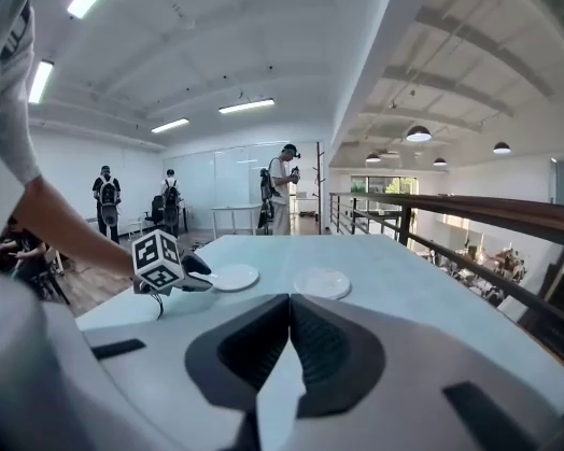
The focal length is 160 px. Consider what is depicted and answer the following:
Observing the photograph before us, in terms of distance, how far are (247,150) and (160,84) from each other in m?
2.758

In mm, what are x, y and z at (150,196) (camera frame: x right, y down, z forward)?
(-4368, -896, 4509)

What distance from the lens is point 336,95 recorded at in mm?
2406

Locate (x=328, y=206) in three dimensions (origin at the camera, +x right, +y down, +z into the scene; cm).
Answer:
(125.4, -51.3, 421.9)

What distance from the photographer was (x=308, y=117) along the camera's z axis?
11.963 feet

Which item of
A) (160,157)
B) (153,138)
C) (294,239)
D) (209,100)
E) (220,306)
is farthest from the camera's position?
(160,157)

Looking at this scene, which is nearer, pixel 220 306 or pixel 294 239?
pixel 220 306

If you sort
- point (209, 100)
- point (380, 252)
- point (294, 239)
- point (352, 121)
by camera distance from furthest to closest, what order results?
point (209, 100) > point (352, 121) > point (294, 239) > point (380, 252)

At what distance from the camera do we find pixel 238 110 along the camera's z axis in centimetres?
385.1

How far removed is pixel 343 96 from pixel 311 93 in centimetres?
188.3

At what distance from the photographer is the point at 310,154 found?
422.0 cm

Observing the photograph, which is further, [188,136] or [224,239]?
[188,136]

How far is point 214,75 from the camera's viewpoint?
2629 mm

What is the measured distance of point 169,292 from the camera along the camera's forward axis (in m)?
0.293

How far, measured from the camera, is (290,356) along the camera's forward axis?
0.229 metres

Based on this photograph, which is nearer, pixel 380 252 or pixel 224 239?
pixel 380 252

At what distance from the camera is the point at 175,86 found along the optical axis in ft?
8.885

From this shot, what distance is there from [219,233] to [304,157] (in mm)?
3135

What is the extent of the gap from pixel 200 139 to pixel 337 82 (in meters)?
4.059

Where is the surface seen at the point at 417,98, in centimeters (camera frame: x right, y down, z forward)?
(339.6, -315.4, 262.9)

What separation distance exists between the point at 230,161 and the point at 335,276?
15.033ft

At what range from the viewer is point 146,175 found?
428.2 cm

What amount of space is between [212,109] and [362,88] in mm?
4146
